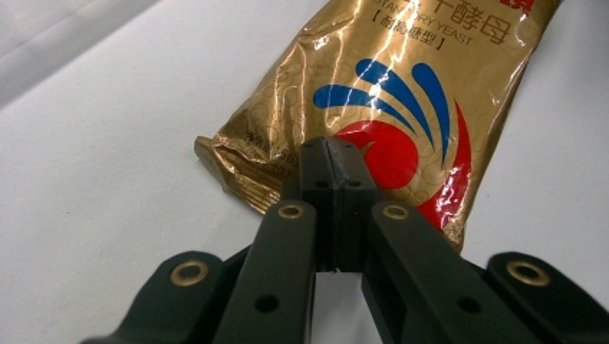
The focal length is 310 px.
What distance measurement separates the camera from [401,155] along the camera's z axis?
9.6cm

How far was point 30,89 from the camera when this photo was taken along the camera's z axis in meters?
0.125

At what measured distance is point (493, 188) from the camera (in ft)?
0.393

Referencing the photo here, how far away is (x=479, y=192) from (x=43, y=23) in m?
0.197

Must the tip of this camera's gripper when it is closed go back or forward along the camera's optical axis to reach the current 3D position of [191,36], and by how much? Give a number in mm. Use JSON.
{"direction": "forward", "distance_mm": 34}

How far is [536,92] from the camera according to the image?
0.477 feet

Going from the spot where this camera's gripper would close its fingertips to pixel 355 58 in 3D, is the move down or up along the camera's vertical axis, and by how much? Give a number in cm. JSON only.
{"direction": "up", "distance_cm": 3.9}

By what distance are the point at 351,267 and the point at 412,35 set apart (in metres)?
0.075

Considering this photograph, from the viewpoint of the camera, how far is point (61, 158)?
0.367 feet

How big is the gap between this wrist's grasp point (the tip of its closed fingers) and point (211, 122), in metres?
0.053

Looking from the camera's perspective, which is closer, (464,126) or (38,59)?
(464,126)

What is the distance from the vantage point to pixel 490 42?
10.3 cm

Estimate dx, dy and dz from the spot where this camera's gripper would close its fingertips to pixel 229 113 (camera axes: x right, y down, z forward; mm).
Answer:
(-41, -26, 15)

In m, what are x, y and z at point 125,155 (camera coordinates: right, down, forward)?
(-0.066, -0.006, 0.114)

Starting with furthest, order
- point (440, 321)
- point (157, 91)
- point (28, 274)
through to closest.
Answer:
point (157, 91) > point (28, 274) > point (440, 321)

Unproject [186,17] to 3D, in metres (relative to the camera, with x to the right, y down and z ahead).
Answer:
(-0.058, -0.076, 0.151)

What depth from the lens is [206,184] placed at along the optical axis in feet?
0.367

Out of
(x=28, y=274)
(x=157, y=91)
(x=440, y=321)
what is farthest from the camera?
(x=157, y=91)

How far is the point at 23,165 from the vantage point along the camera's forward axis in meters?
0.110

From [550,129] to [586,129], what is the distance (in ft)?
0.056

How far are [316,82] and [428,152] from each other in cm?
4.2

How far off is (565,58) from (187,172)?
7.51 inches

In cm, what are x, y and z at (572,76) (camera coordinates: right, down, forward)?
(13.2, -4.7, 15.2)

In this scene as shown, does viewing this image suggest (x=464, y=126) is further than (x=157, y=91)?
No

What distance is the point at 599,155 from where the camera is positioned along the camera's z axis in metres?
0.131

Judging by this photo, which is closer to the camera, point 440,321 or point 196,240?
point 440,321
